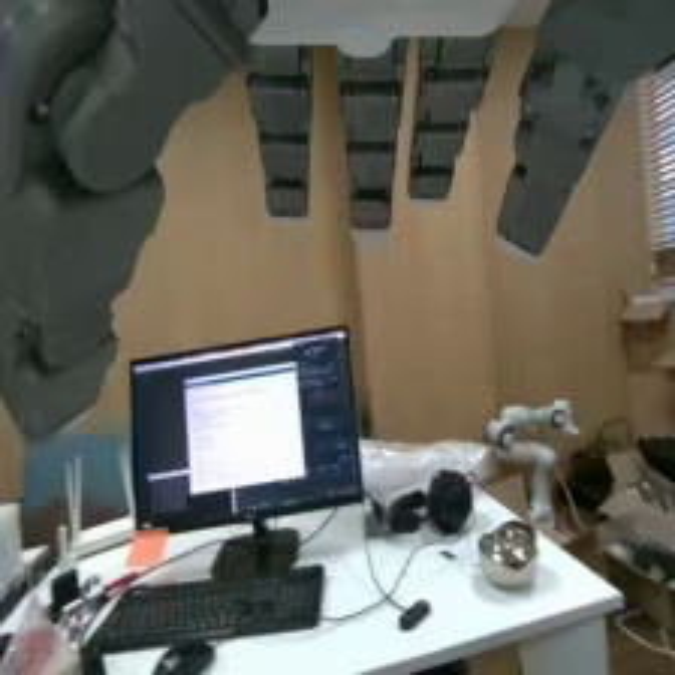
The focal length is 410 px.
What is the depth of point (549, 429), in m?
2.886
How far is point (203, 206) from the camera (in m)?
2.765
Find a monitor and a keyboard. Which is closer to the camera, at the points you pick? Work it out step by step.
Monitor: at (251, 432), depth: about 100.3 cm
Keyboard: at (146, 616), depth: about 82.9 cm
Compare the depths: 82.9 < 100.3
Closer to the camera: keyboard
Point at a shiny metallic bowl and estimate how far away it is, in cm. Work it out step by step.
Pixel: (510, 552)
Opposite edges: (480, 554), (534, 554)
Span in the image = 534 - 480 = 54 px
Physical span: about 9.9 cm
Depth = focal length * physical span / span in the image = 410 * 9.9 / 54 = 75.2 cm
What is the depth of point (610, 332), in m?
2.974
